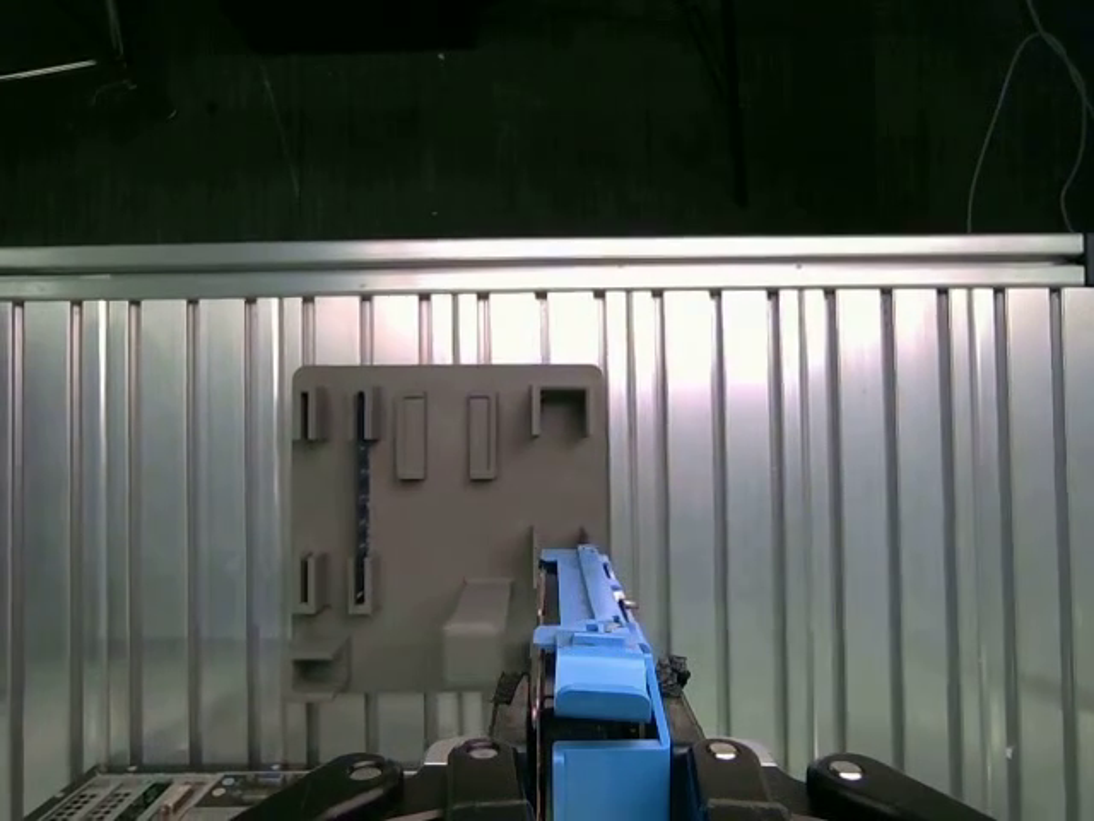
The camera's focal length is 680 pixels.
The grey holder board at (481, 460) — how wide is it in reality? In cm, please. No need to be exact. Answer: 21 cm
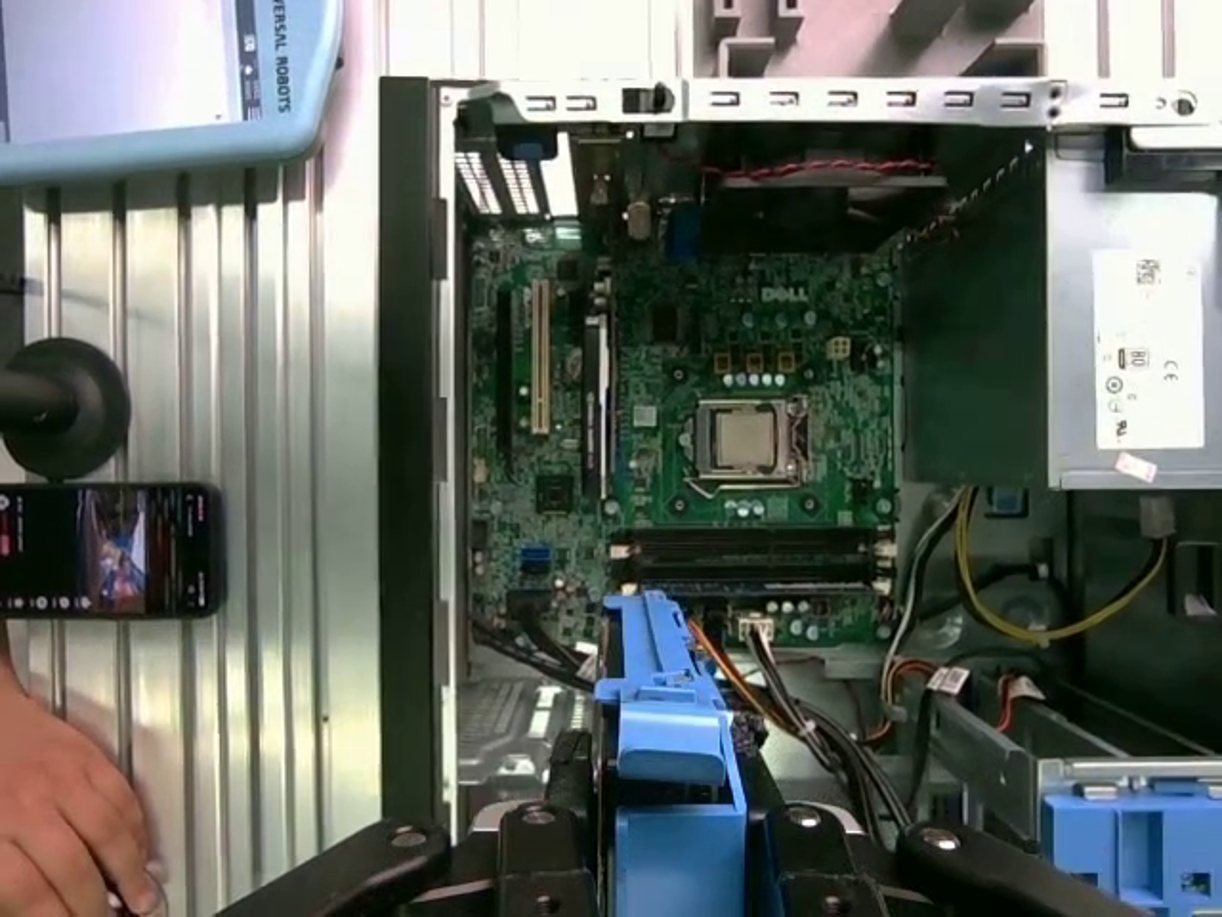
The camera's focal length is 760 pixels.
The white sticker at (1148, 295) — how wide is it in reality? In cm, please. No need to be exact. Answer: 4 cm
